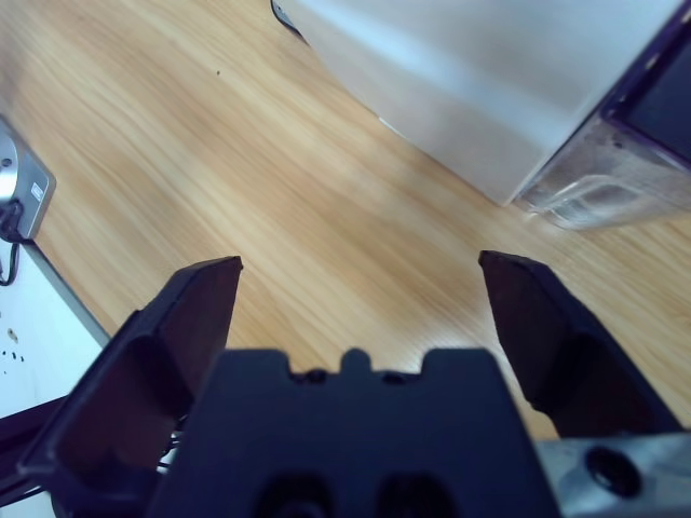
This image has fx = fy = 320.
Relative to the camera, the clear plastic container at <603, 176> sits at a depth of 4.5 inches.
